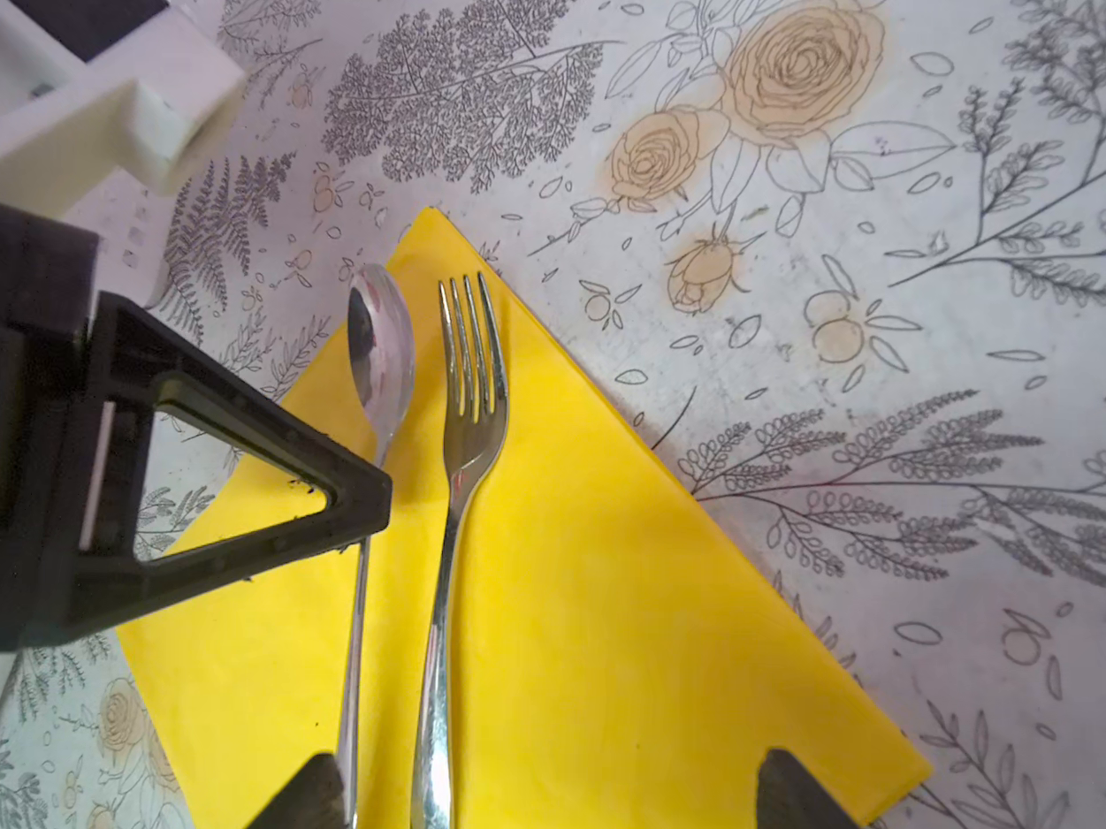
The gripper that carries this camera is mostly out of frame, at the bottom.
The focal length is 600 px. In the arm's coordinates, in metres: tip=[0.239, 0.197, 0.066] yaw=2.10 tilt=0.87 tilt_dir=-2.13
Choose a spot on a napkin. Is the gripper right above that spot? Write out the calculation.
Napkin: pixel (629, 620)
Going straight down, the gripper lands at: (653, 738)
Offset right in the image ≈ -0.005 m
Offset up in the image ≈ 0.025 m
Image right, in the arm's axes = (cos(yaw), sin(yaw)) = (cos(2.10), sin(2.10)) = (-0.505, 0.863)
Image up, in the arm's axes = (-sin(yaw), cos(yaw)) = (-0.863, -0.505)
Move = offset right * image right + offset up * image up = -0.005 * (-0.505, 0.863) + 0.025 * (-0.863, -0.505) = (-0.019, -0.017) m
Goal = tip + move = (0.239, 0.197) + (-0.019, -0.017) = (0.220, 0.180) m
Distance to move = sqrt((-0.019)^2 + (-0.017)^2) = 0.025 m
Lined up (within 0.02 m)? 0.025 >= 0.02, so no
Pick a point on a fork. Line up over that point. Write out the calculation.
Fork: pixel (469, 446)
Going straight down, the gripper lands at: (653, 738)
Offset right in the image ≈ -0.052 m
Offset up in the image ≈ 0.073 m
Image right, in the arm's axes = (cos(yaw), sin(yaw)) = (cos(2.10), sin(2.10)) = (-0.505, 0.863)
Image up, in the arm's axes = (-sin(yaw), cos(yaw)) = (-0.863, -0.505)
Move = offset right * image right + offset up * image up = -0.052 * (-0.505, 0.863) + 0.073 * (-0.863, -0.505) = (-0.037, -0.082) m
Goal = tip + move = (0.239, 0.197) + (-0.037, -0.082) = (0.202, 0.115) m
Distance to move = sqrt((-0.037)^2 + (-0.082)^2) = 0.090 m
Lined up to begin with (within 0.02 m)? 0.090 >= 0.02, so no
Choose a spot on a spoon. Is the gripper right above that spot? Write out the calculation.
Spoon: pixel (381, 346)
Going straight down, the gripper lands at: (653, 738)
Offset right in the image ≈ -0.065 m
Offset up in the image ≈ 0.096 m
Image right, in the arm's axes = (cos(yaw), sin(yaw)) = (cos(2.10), sin(2.10)) = (-0.505, 0.863)
Image up, in the arm's axes = (-sin(yaw), cos(yaw)) = (-0.863, -0.505)
Move = offset right * image right + offset up * image up = -0.065 * (-0.505, 0.863) + 0.096 * (-0.863, -0.505) = (-0.050, -0.105) m
Goal = tip + move = (0.239, 0.197) + (-0.050, -0.105) = (0.189, 0.092) m
Distance to move = sqrt((-0.050)^2 + (-0.105)^2) = 0.116 m
Lined up (within 0.02 m)? 0.116 >= 0.02, so no
